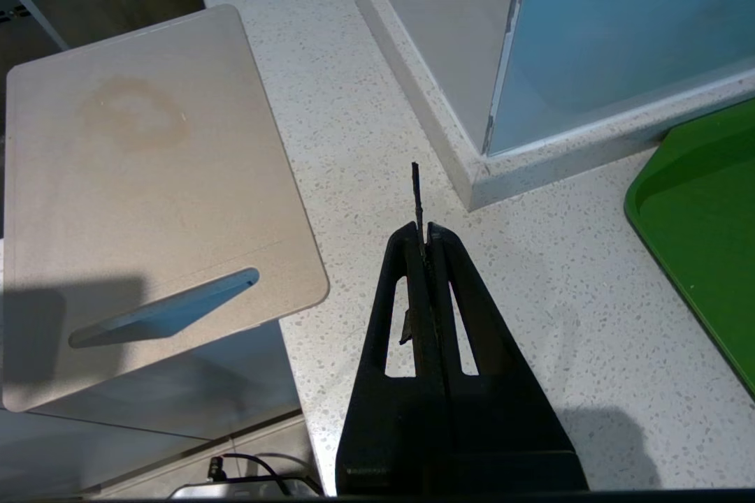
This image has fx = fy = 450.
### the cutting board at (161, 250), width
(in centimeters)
24.6 cm

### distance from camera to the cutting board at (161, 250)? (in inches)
14.7 in

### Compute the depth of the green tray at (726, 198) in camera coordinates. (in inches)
14.5 in

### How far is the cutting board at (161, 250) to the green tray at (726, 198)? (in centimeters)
47.2 cm

